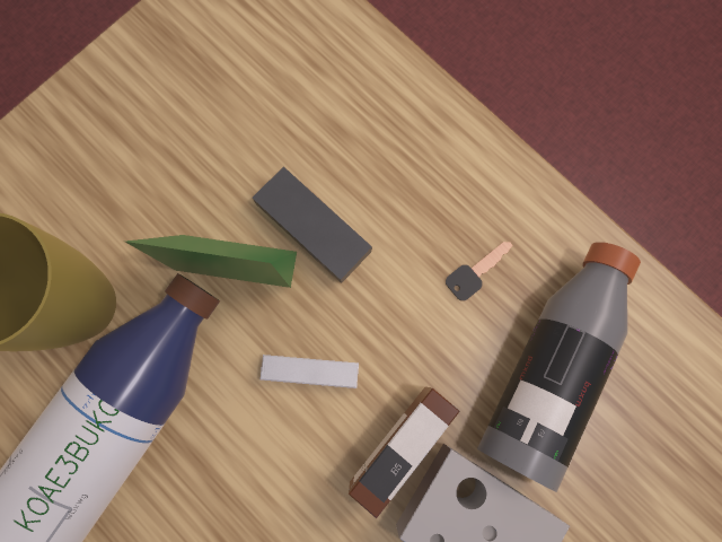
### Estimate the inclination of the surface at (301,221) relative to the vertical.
90 degrees

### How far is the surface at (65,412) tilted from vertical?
69 degrees

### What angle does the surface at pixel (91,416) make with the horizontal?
6 degrees

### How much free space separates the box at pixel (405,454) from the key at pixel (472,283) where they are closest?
0.060 m

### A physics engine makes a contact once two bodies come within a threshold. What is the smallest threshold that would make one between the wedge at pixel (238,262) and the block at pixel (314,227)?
0.004 m

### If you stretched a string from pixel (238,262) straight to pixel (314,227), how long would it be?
0.074 m

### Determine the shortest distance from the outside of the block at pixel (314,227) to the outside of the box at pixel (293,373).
0.050 m

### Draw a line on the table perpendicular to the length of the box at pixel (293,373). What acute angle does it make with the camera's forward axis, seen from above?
5 degrees

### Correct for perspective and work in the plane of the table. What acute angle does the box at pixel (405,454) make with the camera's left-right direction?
50 degrees

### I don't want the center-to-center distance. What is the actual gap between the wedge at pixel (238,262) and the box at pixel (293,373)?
0.044 m

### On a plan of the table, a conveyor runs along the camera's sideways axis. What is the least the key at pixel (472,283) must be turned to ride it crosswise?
52 degrees

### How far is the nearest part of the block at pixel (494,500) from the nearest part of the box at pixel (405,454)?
0.010 m

